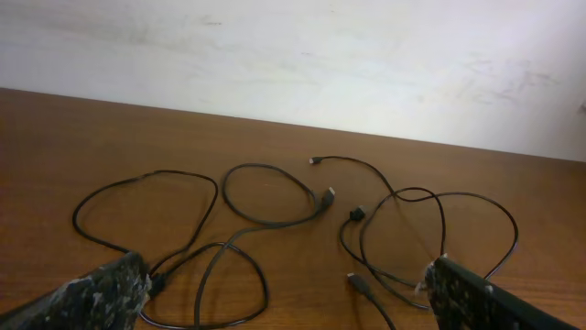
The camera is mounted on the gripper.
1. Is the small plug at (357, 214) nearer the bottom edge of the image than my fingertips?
no
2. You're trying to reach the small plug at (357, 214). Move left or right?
right
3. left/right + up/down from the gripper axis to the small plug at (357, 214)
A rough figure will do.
right: 0.09 m, then down: 0.16 m
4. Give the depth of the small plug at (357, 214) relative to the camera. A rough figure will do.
~0.40 m
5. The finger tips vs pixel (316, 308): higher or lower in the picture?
higher
